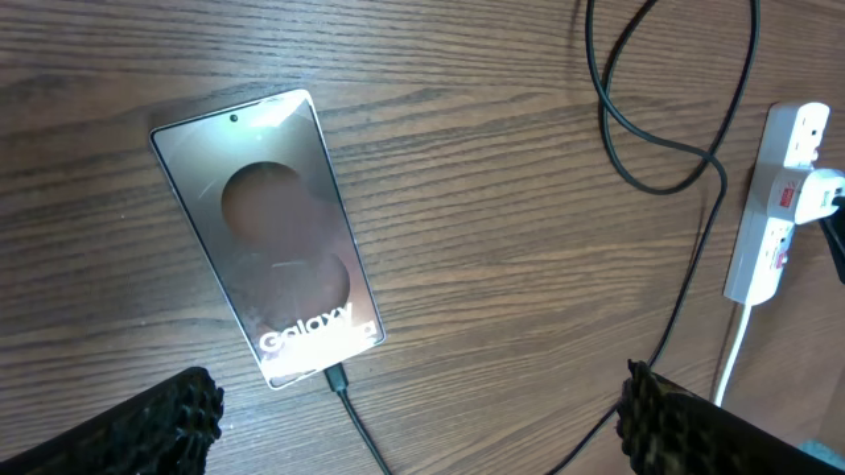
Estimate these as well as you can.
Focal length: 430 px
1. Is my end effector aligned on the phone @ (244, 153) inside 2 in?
No
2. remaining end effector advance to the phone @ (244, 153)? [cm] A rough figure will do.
14 cm
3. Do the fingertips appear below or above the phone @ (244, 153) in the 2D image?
Below
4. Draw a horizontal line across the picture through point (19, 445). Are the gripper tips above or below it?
Above
